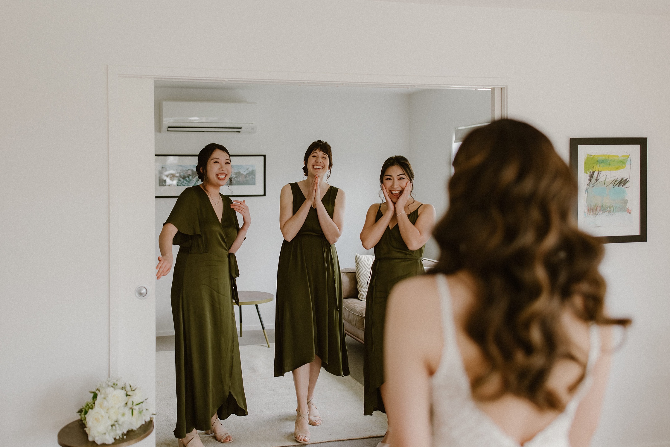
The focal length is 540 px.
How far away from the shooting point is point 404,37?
258cm

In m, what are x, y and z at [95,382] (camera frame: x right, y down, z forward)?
(-1.05, 0.70, 2.34)

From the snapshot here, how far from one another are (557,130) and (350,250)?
3352 millimetres

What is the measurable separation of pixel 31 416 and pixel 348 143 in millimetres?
4179

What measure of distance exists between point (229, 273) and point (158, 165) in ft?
9.01

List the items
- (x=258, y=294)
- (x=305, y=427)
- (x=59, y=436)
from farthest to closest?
(x=258, y=294) > (x=305, y=427) > (x=59, y=436)

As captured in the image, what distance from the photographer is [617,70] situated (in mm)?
2822

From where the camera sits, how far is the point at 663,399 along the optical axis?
2936mm

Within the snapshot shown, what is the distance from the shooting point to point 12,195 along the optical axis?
2.26 meters

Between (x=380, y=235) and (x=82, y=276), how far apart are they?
4.89 ft

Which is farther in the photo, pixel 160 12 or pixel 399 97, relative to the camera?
pixel 399 97

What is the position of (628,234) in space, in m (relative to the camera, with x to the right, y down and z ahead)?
(1.57, 0.06, 2.86)

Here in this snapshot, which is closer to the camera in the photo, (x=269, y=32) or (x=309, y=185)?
(x=269, y=32)

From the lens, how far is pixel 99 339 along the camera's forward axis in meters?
2.34

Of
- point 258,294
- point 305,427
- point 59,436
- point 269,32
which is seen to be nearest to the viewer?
point 59,436

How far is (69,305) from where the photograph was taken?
7.60 ft

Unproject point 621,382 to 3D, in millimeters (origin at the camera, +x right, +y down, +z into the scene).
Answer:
(1541, 855, 2877)

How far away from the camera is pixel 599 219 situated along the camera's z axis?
2828 mm

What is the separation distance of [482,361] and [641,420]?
8.59 feet

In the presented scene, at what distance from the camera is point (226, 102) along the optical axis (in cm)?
539

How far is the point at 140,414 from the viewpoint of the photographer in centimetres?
213

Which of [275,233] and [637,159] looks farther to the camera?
[275,233]

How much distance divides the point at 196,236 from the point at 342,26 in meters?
1.30
